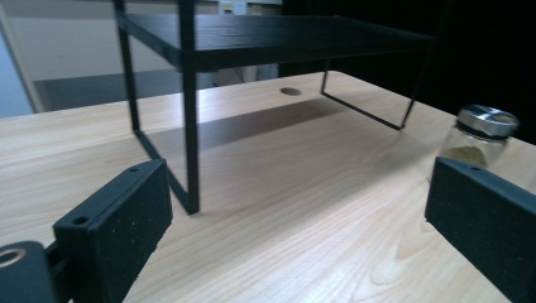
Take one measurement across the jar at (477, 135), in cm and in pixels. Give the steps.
Actual size ≈ 7.1 cm
Opposite edges: (455, 125), (504, 149)
Size in pixels = sqrt((504 - 455)^2 + (149 - 125)^2) = 55 px
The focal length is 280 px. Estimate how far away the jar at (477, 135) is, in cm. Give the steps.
Distance from the camera = focal length * actual size / size in pixels = 280 * 7.1 / 55 = 36.1 cm
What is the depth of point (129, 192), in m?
0.076
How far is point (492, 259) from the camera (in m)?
0.070
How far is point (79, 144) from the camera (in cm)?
43.9
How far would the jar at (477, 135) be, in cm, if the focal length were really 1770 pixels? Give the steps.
Distance from the camera = focal length * actual size / size in pixels = 1770 * 7.1 / 55 = 228.5 cm
